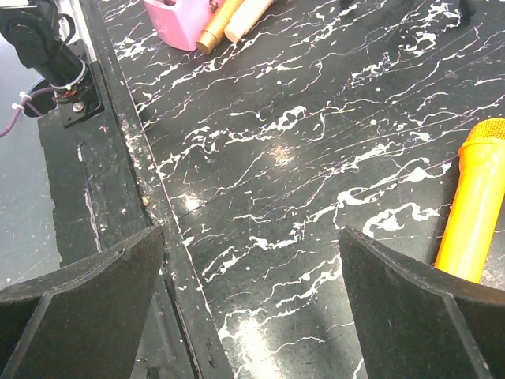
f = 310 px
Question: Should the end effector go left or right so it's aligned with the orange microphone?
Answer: Right.

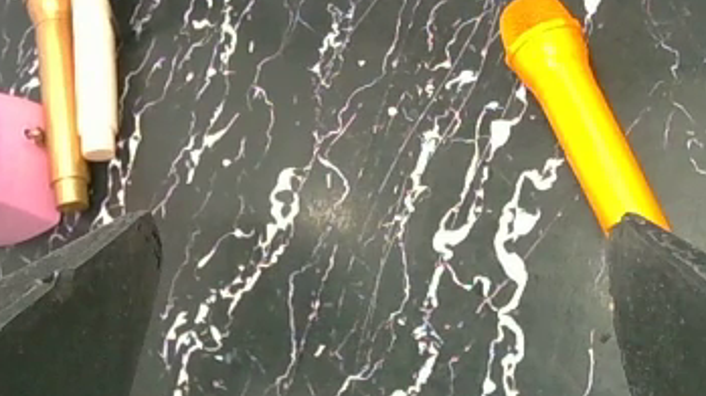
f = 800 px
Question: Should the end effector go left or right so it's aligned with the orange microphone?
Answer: Right.

